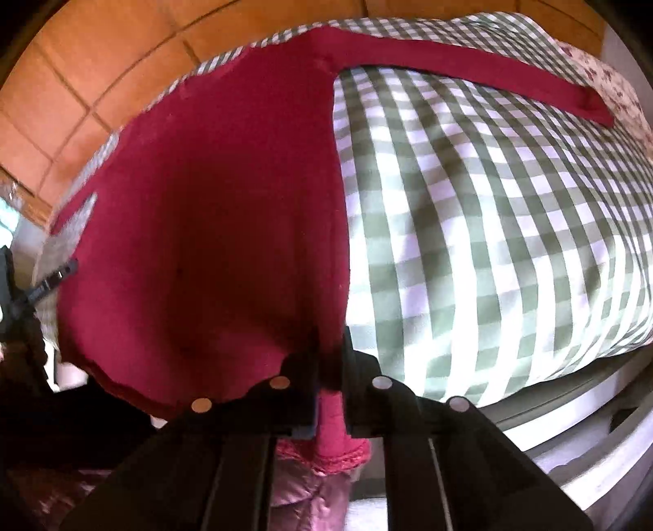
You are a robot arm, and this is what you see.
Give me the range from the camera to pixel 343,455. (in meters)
0.118 meters

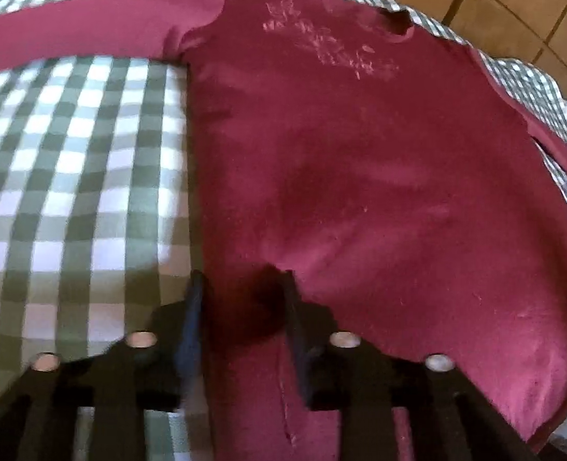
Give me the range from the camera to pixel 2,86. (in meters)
0.141 meters

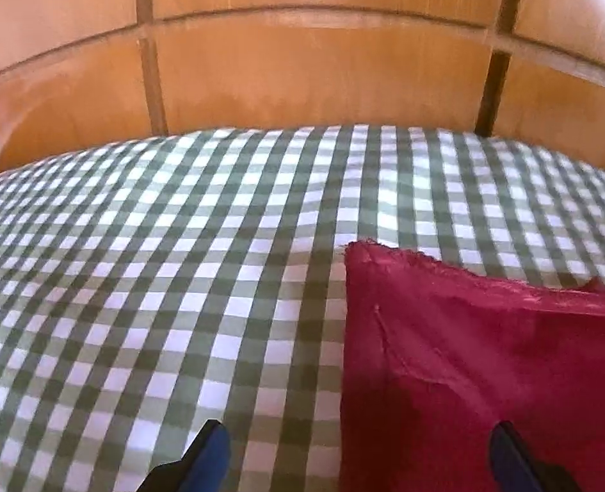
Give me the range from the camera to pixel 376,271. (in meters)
0.180 meters

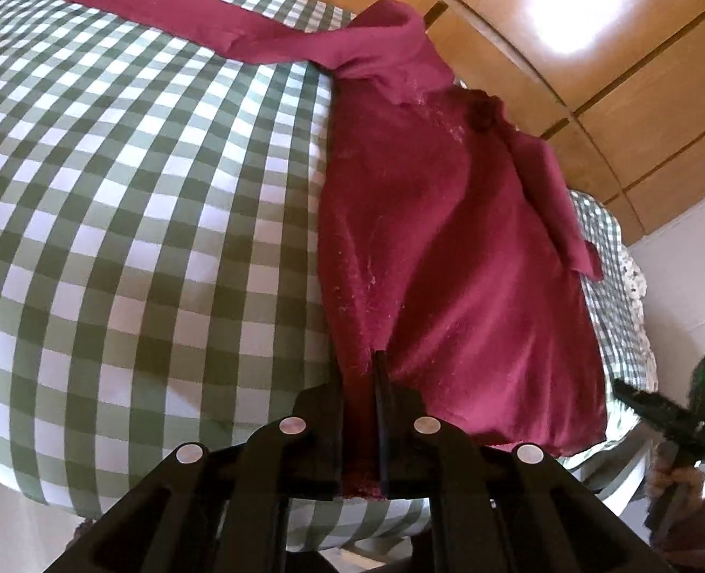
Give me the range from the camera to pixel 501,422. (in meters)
0.182 meters

